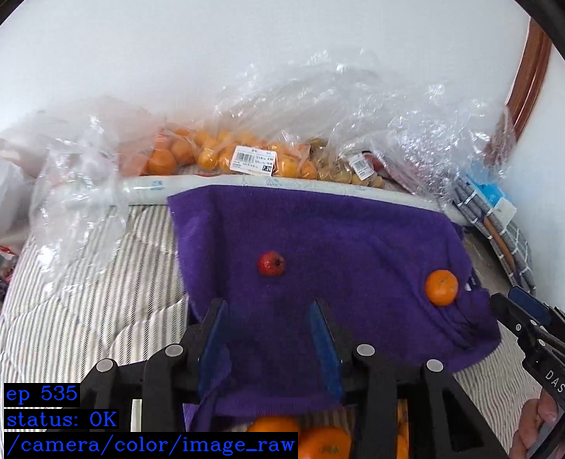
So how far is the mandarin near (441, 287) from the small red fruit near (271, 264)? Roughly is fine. approximately 18 centimetres
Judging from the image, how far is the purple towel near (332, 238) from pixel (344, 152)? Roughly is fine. approximately 14 centimetres
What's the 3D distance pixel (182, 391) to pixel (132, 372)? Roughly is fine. approximately 2 centimetres
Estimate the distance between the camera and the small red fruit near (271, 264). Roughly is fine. approximately 21 centimetres
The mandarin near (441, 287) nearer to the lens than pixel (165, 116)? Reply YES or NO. YES
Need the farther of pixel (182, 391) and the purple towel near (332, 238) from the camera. the purple towel near (332, 238)
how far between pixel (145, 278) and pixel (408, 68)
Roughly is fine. approximately 49 centimetres
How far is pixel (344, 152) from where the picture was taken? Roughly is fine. approximately 32 centimetres
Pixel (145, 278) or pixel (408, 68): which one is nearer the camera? pixel (145, 278)
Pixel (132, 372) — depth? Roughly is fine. approximately 6 centimetres
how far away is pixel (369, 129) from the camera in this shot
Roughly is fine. approximately 32 centimetres
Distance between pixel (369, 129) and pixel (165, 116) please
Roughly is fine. approximately 31 centimetres
